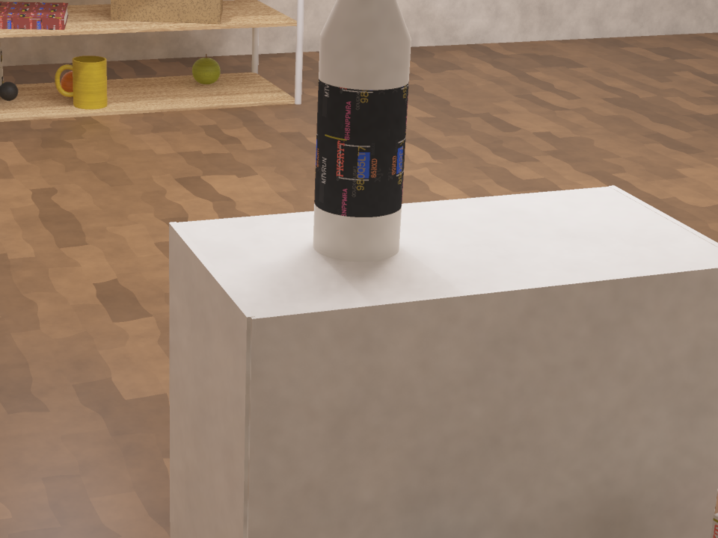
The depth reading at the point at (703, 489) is 1.34 meters.
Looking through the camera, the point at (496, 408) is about 1.22 meters away.
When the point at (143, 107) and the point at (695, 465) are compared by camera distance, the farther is the point at (143, 107).
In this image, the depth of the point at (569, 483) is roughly 1.28 meters.
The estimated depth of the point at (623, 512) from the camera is 1.31 meters.
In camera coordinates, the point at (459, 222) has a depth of 1.34 meters.
